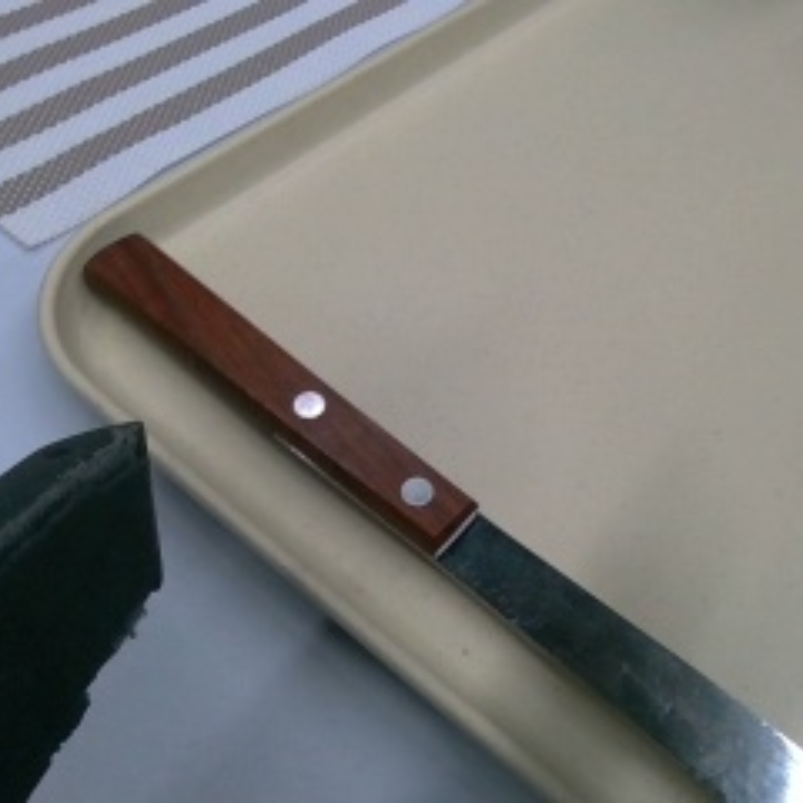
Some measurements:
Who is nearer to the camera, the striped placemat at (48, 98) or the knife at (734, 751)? knife
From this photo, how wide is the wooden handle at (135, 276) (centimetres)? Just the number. 1.3
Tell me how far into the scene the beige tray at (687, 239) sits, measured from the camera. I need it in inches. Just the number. 7.8
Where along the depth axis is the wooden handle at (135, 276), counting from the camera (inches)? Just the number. 6.0
